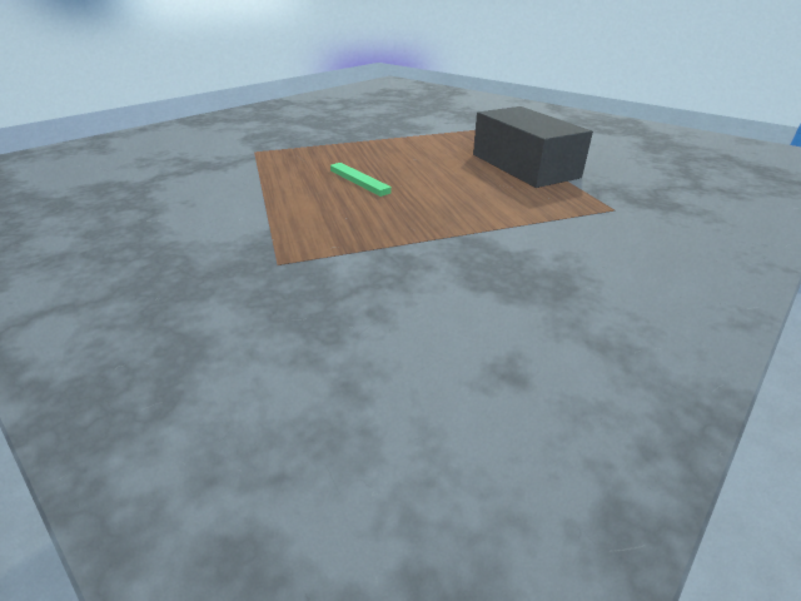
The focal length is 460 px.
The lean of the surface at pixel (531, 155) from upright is 0°.
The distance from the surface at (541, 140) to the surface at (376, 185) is 18.1cm.
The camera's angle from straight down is 54°.
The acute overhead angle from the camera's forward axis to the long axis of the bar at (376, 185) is 39°.
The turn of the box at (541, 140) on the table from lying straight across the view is 64°.
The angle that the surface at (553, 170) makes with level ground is 90°.
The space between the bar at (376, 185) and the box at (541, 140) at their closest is 14.9cm.
